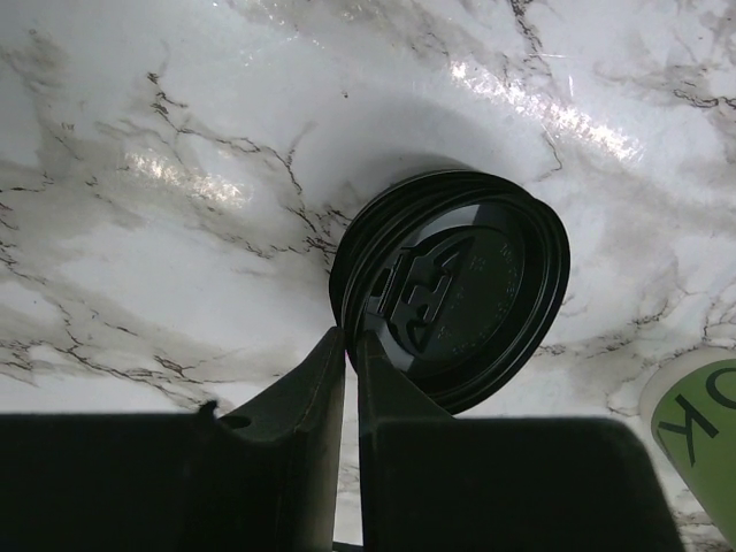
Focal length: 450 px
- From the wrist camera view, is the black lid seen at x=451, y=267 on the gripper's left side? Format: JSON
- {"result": false}
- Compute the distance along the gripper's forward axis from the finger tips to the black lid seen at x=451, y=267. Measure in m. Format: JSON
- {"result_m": 0.031}
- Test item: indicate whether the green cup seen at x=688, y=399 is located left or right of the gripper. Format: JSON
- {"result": "right"}
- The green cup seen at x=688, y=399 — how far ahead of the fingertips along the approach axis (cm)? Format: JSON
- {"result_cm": 1.5}
